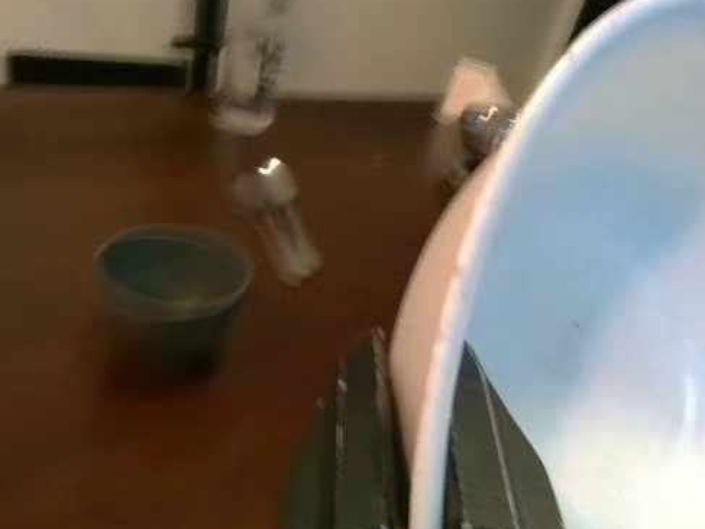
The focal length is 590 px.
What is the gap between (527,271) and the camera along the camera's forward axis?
0.397ft

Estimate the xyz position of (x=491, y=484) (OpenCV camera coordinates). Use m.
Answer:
(0.016, 0.025, 0.068)

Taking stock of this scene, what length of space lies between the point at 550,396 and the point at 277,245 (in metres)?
0.423

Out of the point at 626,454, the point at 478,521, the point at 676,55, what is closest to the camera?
the point at 478,521

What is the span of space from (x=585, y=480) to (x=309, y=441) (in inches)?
3.27

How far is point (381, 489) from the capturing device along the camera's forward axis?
68 millimetres

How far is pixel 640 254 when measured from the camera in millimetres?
134

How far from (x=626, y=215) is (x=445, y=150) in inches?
32.95

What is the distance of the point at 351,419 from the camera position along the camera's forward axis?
77 mm

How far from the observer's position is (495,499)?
67 millimetres

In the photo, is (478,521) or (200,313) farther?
(200,313)

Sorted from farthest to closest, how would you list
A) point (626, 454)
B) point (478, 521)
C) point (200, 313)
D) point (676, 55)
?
point (200, 313), point (626, 454), point (676, 55), point (478, 521)

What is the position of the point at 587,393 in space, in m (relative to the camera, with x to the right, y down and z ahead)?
(0.052, 0.029, 0.133)

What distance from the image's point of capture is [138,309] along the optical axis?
33.7cm

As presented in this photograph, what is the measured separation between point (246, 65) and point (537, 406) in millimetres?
649

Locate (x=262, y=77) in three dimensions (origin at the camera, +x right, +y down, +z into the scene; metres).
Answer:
(-0.109, -0.227, 0.726)

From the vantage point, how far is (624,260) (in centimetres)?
13.3

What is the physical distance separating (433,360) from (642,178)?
3.10 inches

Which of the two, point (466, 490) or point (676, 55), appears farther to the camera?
point (676, 55)

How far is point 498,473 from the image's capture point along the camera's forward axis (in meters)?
0.069

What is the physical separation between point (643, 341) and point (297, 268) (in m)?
0.393

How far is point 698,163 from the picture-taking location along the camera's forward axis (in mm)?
124
